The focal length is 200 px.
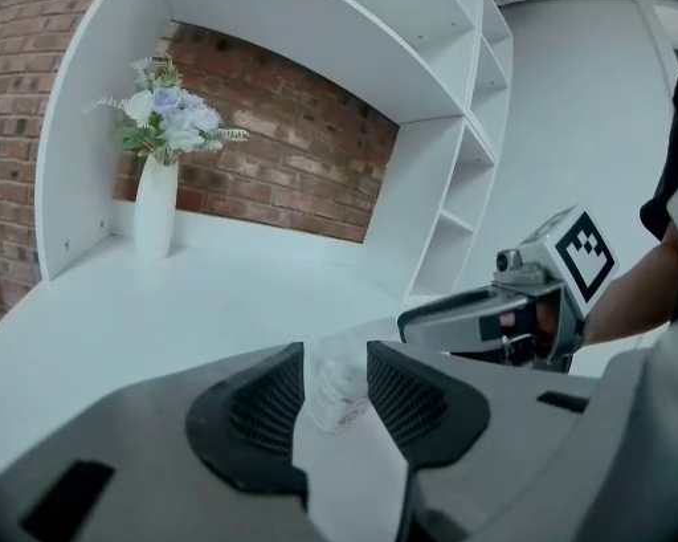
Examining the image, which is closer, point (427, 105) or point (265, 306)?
point (265, 306)

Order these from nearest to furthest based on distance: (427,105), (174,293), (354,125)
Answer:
1. (174,293)
2. (427,105)
3. (354,125)

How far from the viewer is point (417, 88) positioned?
0.33m

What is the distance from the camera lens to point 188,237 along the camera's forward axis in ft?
1.32

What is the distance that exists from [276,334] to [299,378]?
174 mm

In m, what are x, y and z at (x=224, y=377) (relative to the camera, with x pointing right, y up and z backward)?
(-0.046, -0.044, -0.071)

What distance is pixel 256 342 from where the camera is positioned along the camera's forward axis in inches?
9.52

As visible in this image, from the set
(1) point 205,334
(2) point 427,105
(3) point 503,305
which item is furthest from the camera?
(2) point 427,105

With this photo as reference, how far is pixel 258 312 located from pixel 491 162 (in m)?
0.80

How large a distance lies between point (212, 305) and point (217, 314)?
0.076 ft

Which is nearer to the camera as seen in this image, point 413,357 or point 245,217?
point 413,357

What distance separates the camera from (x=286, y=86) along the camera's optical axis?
0.41 metres

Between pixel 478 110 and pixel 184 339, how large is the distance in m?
1.06

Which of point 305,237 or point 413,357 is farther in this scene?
point 305,237

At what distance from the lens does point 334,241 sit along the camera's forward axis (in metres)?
0.61

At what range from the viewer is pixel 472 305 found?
0.487 feet

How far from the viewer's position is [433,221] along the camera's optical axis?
0.46 m

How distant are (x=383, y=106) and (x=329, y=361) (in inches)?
25.58

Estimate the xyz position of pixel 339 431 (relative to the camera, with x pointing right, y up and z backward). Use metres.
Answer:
(0.001, -0.146, -0.160)

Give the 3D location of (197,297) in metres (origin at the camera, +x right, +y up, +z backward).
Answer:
(-0.215, -0.045, -0.272)

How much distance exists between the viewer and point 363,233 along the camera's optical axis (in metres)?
0.77

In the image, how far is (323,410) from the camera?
0.501 ft
